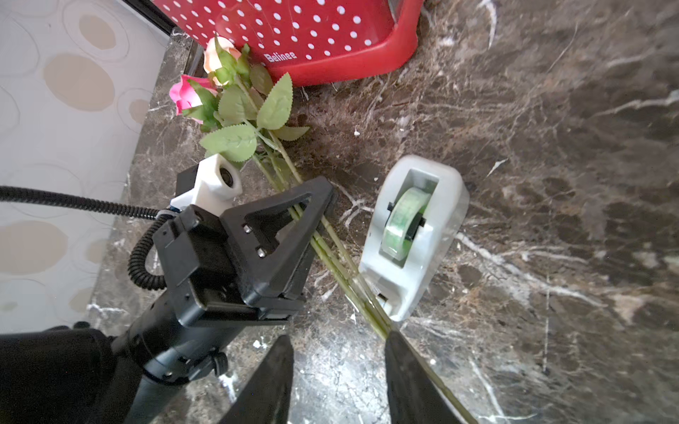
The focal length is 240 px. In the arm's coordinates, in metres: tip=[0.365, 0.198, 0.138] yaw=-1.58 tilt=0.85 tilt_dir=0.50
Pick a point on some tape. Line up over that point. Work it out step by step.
Tape: pixel (413, 200)
Spot straight below the gripper: (404, 313)
Error right in the picture ≈ 0.019 m
Error up in the picture ≈ 0.073 m
Picture right, in the arm's axes = (cos(yaw), sin(yaw)) = (cos(-1.58), sin(-1.58)) = (-0.009, -1.000)
Picture up, in the arm's axes = (-sin(yaw), cos(yaw)) = (1.000, -0.009)
Move = error right * picture right + error up * picture up = 0.019 * (-0.009, -1.000) + 0.073 * (1.000, -0.009) = (0.073, -0.020) m
Target = tip + move = (0.365, 0.198) + (0.073, -0.020) = (0.438, 0.178) m
Distance to move = sqrt(0.073^2 + (-0.020)^2) = 0.076 m
Lined up to begin with (within 0.02 m)? 0.076 >= 0.02, so no
